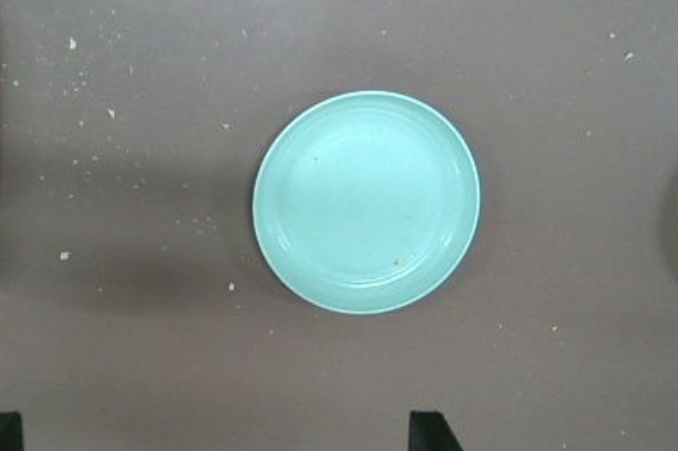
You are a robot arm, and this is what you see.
Query: how wide would u say the mint-green plate @ (367, 180) is
In m, please. Return JSON.
Result: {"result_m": 0.198}
Query: So how far away from us is the mint-green plate @ (367, 180) in this picture? In m, please. Return JSON.
Result: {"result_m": 0.574}
